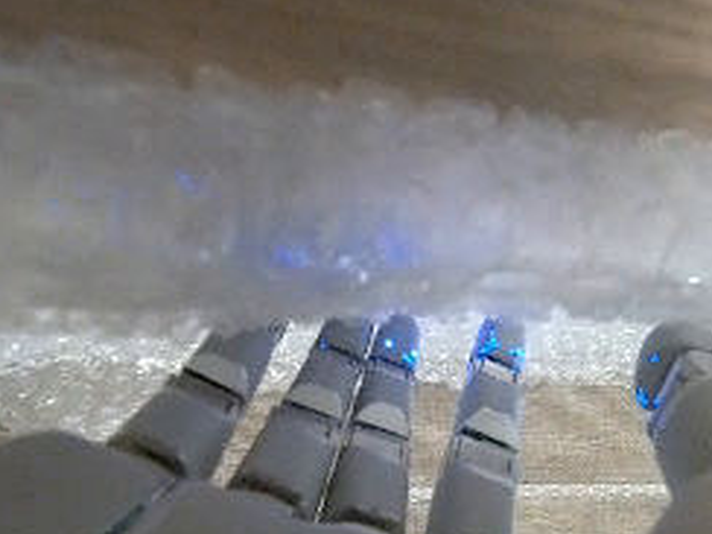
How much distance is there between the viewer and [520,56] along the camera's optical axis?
0.273 ft

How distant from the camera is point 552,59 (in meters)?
0.08

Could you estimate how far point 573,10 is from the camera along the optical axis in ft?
0.24

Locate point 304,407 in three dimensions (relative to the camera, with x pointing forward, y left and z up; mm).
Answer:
(107, 8, -22)

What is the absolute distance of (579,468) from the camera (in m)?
0.62

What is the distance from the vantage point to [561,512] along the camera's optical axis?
24.03 inches

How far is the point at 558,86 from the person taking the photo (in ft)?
0.29

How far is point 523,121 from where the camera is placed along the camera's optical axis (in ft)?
0.31

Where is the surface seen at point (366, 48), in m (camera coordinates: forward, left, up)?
(0.082, -0.002, 0.023)

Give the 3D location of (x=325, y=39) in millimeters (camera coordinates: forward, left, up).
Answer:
(80, 3, 24)

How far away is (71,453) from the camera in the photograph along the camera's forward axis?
7.1 centimetres

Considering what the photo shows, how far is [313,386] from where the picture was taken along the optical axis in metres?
0.11

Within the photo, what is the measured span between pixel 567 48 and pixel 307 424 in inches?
2.48
